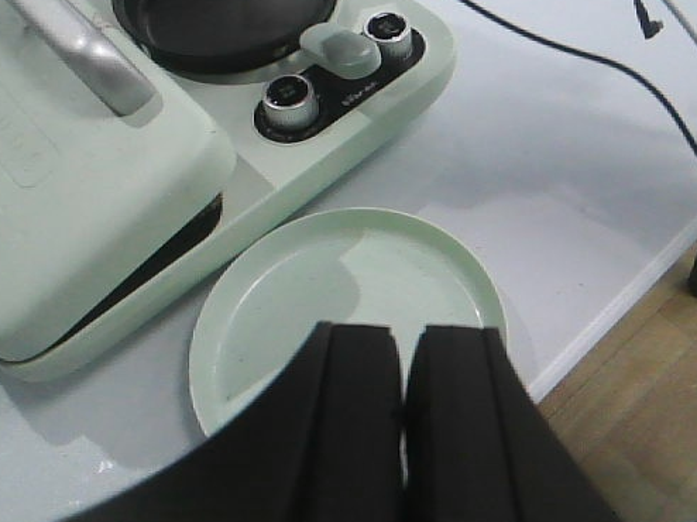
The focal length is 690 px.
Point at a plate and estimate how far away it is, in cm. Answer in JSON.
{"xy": [368, 267], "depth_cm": 44.1}
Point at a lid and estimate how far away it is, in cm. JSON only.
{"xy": [83, 171], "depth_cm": 35.7}
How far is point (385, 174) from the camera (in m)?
0.492
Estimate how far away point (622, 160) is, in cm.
48.9
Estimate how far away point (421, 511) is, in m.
0.074
